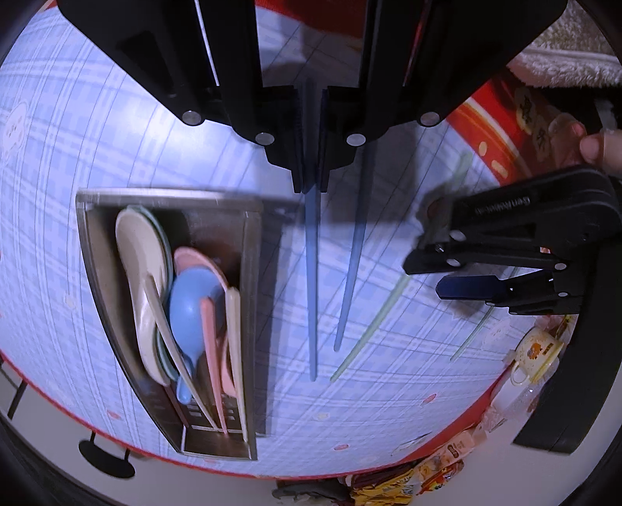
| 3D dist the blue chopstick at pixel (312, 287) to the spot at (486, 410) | 73 centimeters. |
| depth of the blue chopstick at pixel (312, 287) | 16 centimeters. |
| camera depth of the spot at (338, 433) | 26 centimeters. |
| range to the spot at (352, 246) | 15 centimeters. |
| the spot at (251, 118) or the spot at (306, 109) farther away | The spot at (306, 109). |
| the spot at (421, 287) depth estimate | 18 centimeters. |
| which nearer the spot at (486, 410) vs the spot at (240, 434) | The spot at (240, 434). |
